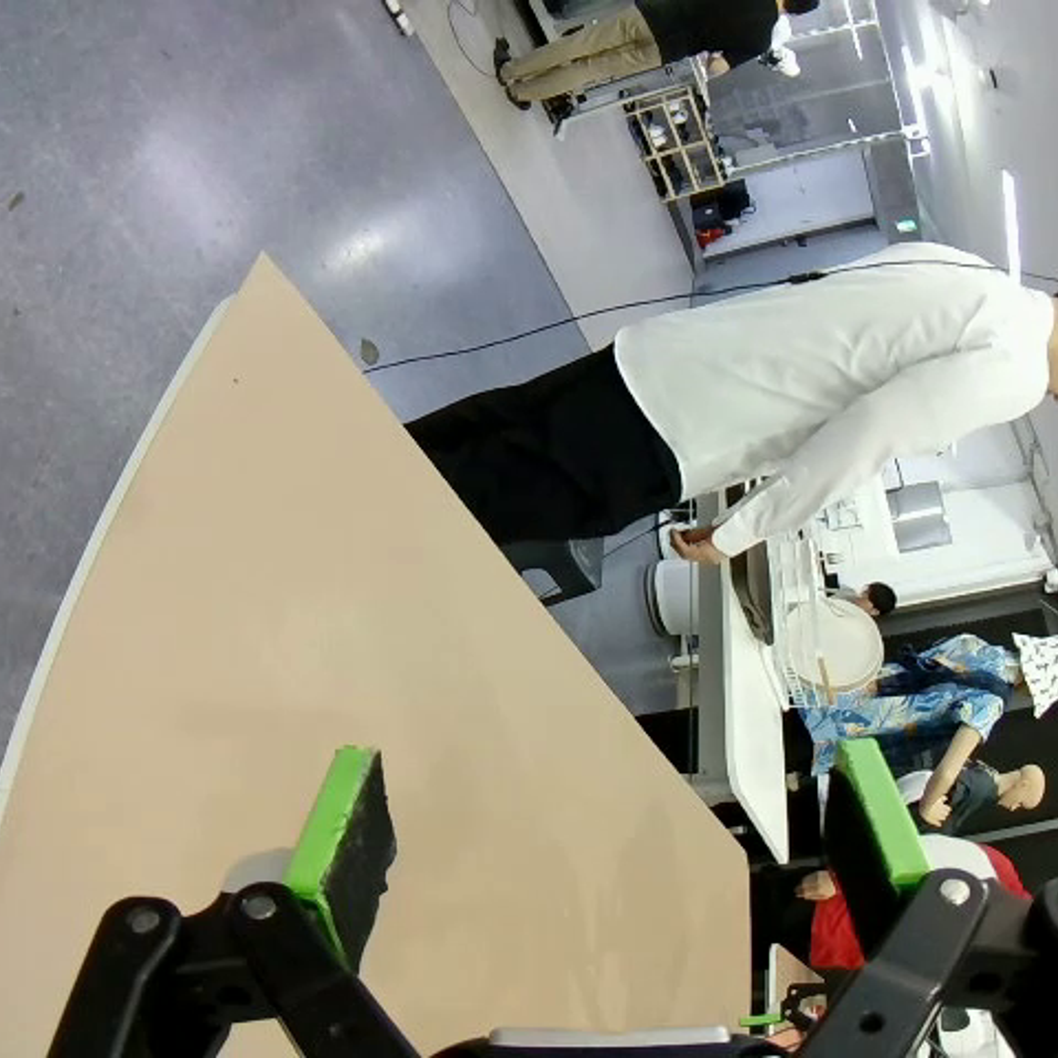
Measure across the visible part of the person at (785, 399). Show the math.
Real span ≈ 34.1 cm
Opposite edges: (746, 293), (824, 504)
Span in the image = √((824 − 746)² + (504 − 293)²) = 225 px
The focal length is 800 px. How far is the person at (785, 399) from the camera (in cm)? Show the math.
Distance = focal length × real span ÷ span in the image = 800 × 34.1 ÷ 225 = 121.2 cm
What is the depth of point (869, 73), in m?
4.92
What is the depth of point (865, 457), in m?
1.12
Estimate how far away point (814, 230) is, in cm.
598.1
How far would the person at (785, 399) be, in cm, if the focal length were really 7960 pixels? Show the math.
Distance = focal length × real span ÷ span in the image = 7960 × 34.1 ÷ 225 = 1206.4 cm
